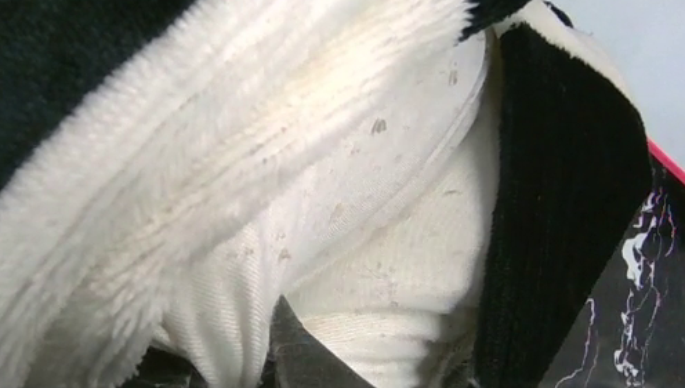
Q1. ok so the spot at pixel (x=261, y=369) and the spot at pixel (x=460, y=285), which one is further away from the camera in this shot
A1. Comparing how far the spot at pixel (x=261, y=369) and the spot at pixel (x=460, y=285) are from the camera, the farther is the spot at pixel (x=460, y=285).

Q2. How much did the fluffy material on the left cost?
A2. The photo doesn't show what it cost, so I can't tell.

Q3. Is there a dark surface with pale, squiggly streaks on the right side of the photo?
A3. Yes, there is.

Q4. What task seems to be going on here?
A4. It looks like fabric is being handled, perhaps to fold or sort it, though the close view makes the exact task hard to tell.

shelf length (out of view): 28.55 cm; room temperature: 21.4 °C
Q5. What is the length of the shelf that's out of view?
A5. The shelf is listed as 28.55 cm long.

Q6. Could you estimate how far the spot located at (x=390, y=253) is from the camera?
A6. The range from the camera to the spot located at (x=390, y=253) is 5.8 in.

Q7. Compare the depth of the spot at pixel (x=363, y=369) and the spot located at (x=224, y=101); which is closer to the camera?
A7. Of the spot at pixel (x=363, y=369) and the spot located at (x=224, y=101), the one in front from the camera's view is the spot located at (x=224, y=101).

